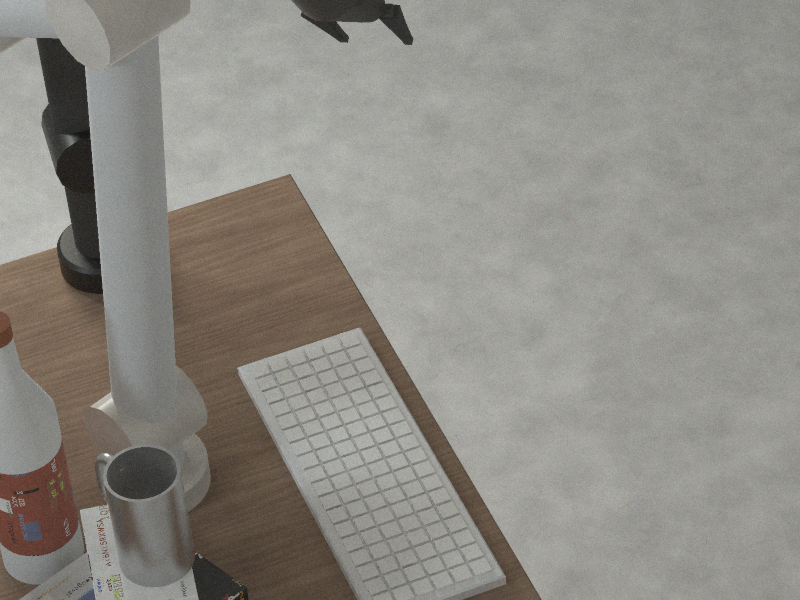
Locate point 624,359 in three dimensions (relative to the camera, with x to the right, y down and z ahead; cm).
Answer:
(28.8, 7.6, 366.8)

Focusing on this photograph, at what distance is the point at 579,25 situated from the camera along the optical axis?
416.3 centimetres

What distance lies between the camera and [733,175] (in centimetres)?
390.8

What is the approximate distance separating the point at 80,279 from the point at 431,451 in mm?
434

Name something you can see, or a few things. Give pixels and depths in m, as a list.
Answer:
- mug (147, 513): 2.381 m

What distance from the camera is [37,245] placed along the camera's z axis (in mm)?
3890

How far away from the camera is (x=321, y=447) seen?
272.0 cm

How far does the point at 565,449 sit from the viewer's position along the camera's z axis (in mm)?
3561

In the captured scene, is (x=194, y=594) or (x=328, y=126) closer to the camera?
(x=194, y=594)

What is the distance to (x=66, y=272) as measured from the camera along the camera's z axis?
2.912 m

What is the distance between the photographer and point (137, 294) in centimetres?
248.2

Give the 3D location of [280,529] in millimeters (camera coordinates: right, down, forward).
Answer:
(-111, 214, 2670)

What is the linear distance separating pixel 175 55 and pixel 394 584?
1.722 metres

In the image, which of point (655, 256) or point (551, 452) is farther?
point (655, 256)

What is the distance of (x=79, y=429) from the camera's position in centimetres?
277.9

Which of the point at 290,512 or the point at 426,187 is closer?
the point at 290,512

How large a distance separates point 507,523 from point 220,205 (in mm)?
683

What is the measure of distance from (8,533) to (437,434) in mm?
426
